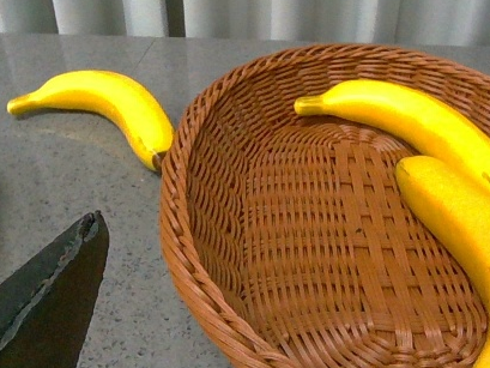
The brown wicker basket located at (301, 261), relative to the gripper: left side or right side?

I'm going with right.

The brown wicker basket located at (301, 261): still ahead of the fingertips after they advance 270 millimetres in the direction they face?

no

